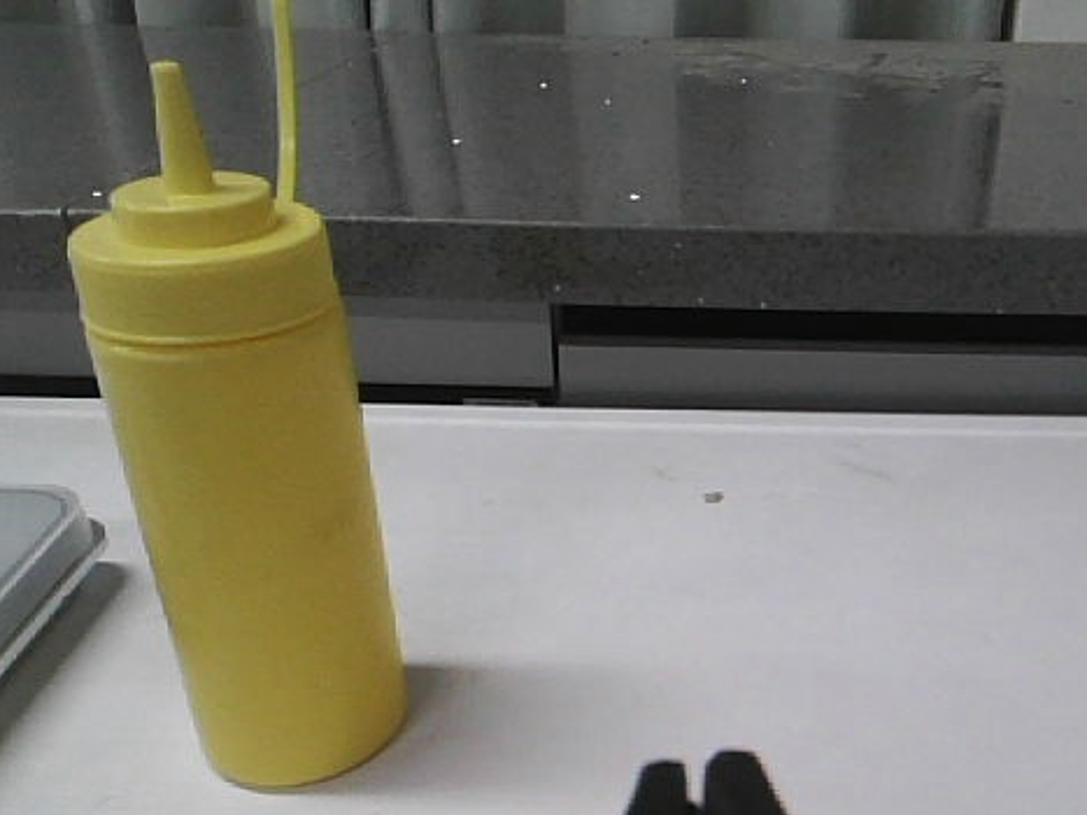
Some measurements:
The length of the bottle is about 7.8 in.
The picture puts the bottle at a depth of 10.7 in.
